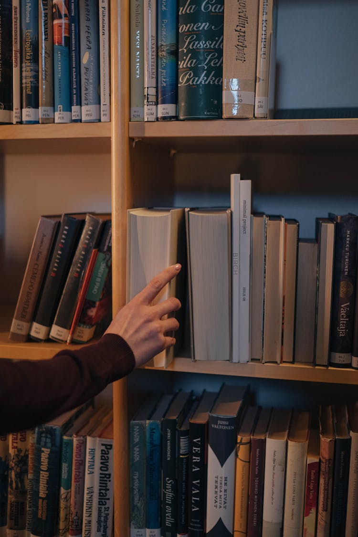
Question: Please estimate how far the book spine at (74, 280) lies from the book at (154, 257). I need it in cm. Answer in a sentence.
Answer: The real-world distance between the book spine at (74, 280) and the book at (154, 257) is approximately 15.9 centimetres.

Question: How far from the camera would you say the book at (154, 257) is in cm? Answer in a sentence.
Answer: The photo places the book at (154, 257) at a depth of 109.2 centimetres.

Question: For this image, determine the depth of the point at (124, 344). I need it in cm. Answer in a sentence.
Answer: Relative to the camera, the point at (124, 344) sits at a depth of 106.1 centimetres.

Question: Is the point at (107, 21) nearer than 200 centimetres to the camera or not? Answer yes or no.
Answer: Yes.

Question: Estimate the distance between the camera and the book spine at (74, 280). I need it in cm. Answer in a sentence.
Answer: Looking through the camera, the book spine at (74, 280) is about 118.7 centimetres away.

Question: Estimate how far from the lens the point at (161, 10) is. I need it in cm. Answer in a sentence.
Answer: Along the camera's viewing axis, the point at (161, 10) is 108.4 centimetres out.

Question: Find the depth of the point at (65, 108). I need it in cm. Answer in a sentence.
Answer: The camera sees the point at (65, 108) at a depth of 113.9 centimetres.

